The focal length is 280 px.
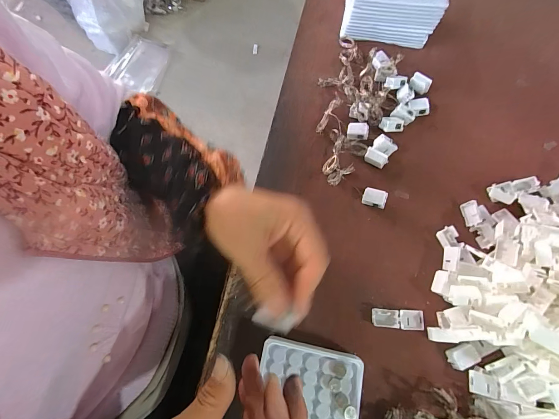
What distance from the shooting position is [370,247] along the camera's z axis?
1.102ft

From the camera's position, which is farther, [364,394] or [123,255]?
[364,394]

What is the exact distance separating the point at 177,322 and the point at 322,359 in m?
0.190

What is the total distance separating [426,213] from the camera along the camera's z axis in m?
0.351

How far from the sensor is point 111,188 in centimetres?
25.0

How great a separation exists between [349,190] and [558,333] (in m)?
0.228

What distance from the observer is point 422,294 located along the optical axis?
1.034 feet

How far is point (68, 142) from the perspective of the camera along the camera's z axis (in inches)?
7.74

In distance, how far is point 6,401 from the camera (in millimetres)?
177

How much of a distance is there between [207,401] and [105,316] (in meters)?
0.124

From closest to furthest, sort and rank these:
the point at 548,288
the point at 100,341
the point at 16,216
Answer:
1. the point at 16,216
2. the point at 100,341
3. the point at 548,288

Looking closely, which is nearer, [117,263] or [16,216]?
[16,216]

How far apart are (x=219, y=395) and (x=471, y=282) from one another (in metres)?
0.263

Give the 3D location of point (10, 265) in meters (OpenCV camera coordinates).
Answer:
(-0.161, 0.033, 0.170)

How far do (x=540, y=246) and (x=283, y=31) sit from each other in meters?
1.477

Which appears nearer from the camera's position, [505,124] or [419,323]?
[419,323]

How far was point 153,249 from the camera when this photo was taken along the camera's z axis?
304 millimetres

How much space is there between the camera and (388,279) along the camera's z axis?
0.322m

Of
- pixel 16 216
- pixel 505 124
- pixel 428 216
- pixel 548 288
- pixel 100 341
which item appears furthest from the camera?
pixel 505 124

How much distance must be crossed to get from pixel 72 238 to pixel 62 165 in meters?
0.052

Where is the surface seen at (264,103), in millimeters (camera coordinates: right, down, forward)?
(-73, -510, 1362)

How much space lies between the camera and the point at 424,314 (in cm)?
30.7

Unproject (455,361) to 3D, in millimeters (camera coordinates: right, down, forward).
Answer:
(177, 153, 284)
